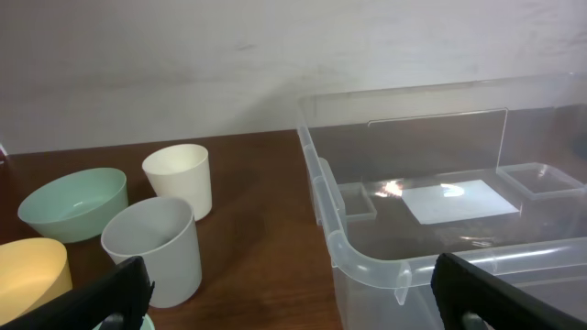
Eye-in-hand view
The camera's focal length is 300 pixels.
Prompt: Which side border of the image, right or left, has more space between it and the yellow bowl at pixel (35, 278)?
Response: Right.

Prompt: If this photo were printed and then turned round through a half circle, which side would the green bowl at pixel (71, 206) be on, right or left?
Response: Right.

